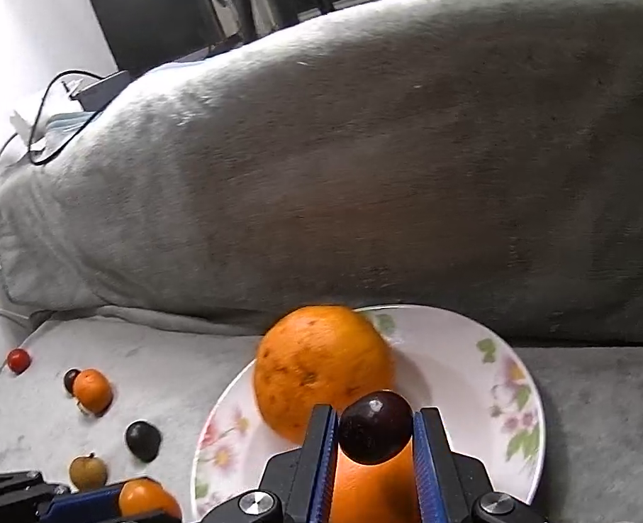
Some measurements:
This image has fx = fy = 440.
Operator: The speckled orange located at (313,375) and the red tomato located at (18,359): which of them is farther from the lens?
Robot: red tomato
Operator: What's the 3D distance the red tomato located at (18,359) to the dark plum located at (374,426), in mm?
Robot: 523
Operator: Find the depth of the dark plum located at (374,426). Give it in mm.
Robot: 113
